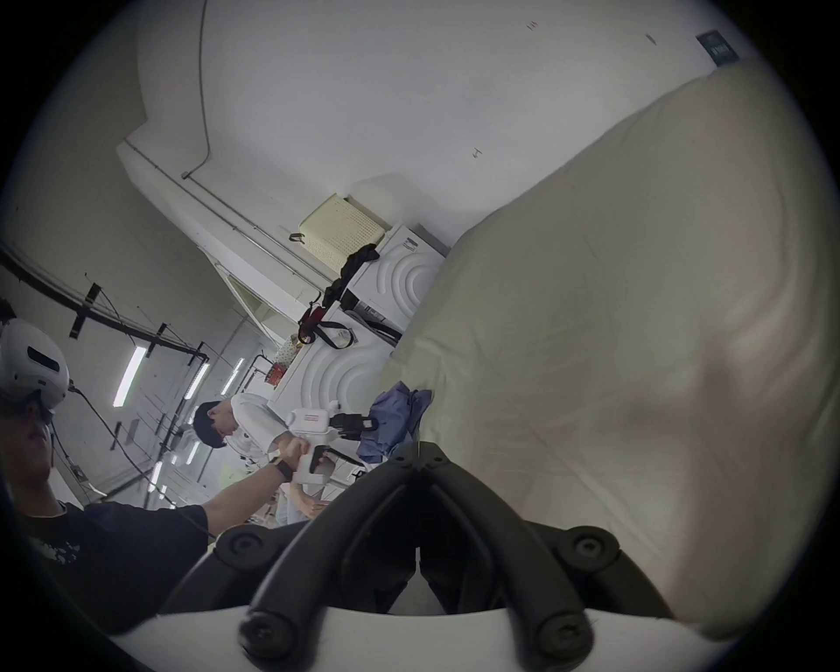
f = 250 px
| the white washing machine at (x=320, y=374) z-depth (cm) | 102.0 |
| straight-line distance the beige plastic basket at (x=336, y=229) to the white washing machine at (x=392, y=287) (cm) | 57.3 |
